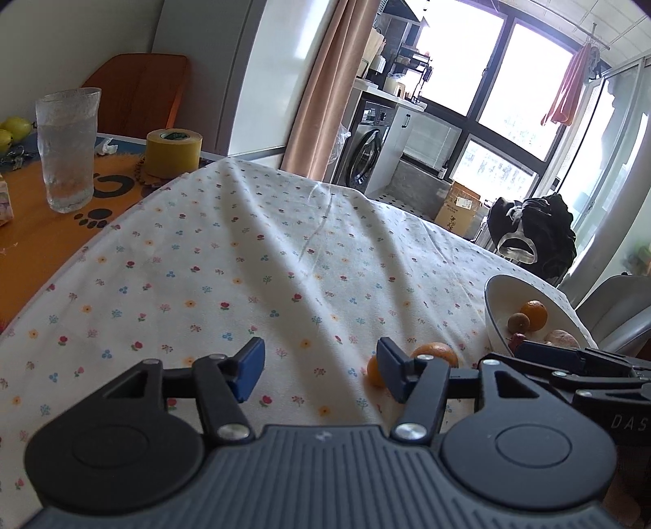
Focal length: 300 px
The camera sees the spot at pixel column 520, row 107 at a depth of 189 centimetres.
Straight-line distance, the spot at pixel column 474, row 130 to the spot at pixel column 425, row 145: 50 centimetres.
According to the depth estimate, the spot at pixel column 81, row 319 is 16 centimetres from the camera.
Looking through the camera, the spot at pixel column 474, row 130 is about 222 centimetres away.
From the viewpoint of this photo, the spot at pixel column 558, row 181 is 183 centimetres away.
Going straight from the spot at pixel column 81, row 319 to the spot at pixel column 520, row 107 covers 291 centimetres.
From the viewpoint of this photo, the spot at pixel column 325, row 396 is 18 centimetres away.
